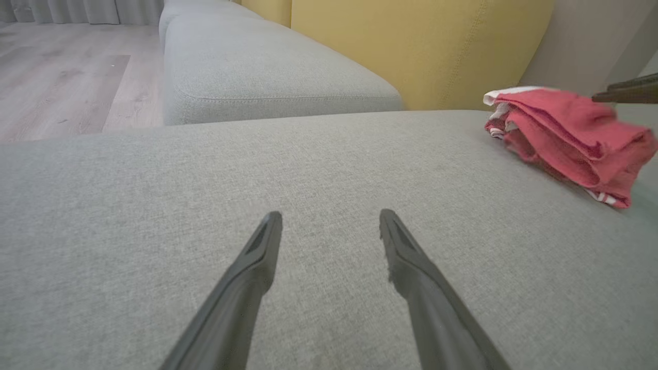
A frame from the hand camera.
the garment near (562, 133) depth (from camera) - 263 millimeters
estimated depth of the yellow back cushion near (412, 46) - 692 millimeters
sensor-to-spot at (559, 63) distance - 646 millimeters
the garment near (562, 133) / the yellow back cushion near (412, 46) distance - 536 millimeters
